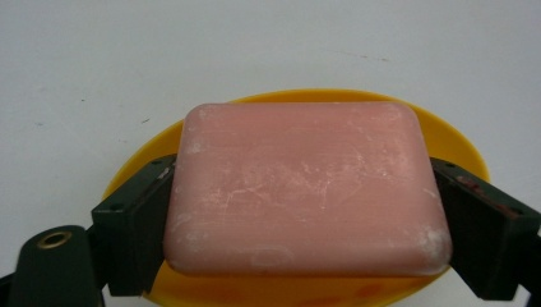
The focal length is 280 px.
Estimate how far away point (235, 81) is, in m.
0.18
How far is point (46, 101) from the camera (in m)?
0.17
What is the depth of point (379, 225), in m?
0.07
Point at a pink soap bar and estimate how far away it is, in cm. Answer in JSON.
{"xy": [305, 196], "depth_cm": 7.2}
